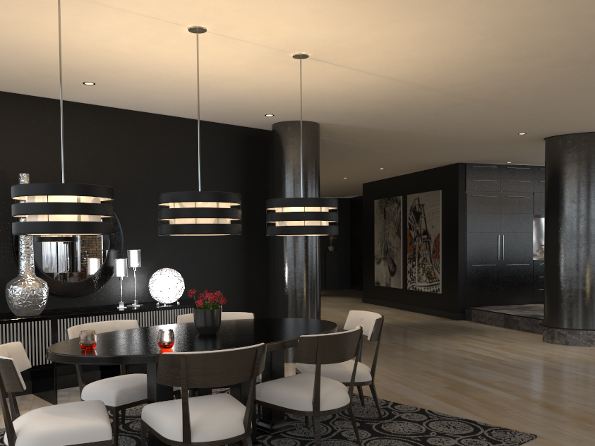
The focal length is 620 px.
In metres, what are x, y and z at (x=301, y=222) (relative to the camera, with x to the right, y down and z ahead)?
(0.02, 0.00, 4.45)

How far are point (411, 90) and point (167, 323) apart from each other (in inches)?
124

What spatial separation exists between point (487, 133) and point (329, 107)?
2.69 m

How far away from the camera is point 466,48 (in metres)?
4.60

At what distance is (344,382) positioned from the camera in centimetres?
452

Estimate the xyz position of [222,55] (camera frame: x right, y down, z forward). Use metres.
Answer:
(-0.55, -1.22, 4.65)

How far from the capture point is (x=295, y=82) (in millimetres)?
5460

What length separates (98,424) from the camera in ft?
10.3

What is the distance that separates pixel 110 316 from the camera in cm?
550

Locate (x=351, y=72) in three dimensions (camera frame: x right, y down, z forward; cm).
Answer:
(44, -121, 516)

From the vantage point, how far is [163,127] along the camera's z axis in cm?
664

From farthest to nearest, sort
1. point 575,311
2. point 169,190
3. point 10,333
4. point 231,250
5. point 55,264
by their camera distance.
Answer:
1. point 575,311
2. point 231,250
3. point 169,190
4. point 55,264
5. point 10,333

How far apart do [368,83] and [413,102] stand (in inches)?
36.9

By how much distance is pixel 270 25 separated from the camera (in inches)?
159

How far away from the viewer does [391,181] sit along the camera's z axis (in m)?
13.2

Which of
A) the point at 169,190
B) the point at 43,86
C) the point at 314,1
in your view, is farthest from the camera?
the point at 169,190

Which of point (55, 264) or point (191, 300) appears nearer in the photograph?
point (55, 264)

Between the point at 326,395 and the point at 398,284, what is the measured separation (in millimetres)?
9094

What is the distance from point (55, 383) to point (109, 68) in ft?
8.65

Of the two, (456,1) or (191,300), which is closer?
(456,1)

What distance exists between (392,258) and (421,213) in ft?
4.63

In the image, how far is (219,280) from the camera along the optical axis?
7047 mm

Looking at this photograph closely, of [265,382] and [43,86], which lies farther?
[43,86]
